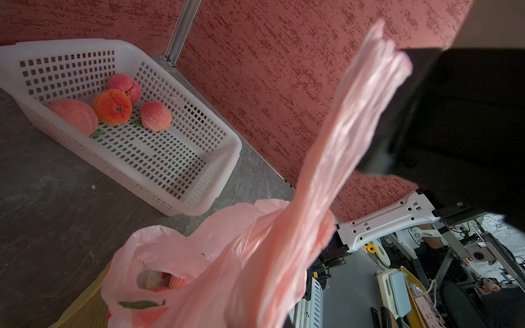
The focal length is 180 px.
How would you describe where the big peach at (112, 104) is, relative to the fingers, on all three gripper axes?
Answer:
left 28.9 cm; up 2.1 cm; forward 30.6 cm
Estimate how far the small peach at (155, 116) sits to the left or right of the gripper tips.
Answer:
left 23.6 cm
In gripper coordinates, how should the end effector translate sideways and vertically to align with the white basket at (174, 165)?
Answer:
left 20.5 cm; down 11.6 cm
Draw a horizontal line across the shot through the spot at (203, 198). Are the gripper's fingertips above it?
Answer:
no
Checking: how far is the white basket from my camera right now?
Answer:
43.8 cm
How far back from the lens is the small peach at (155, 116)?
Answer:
41.6 cm
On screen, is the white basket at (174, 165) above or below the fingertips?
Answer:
above
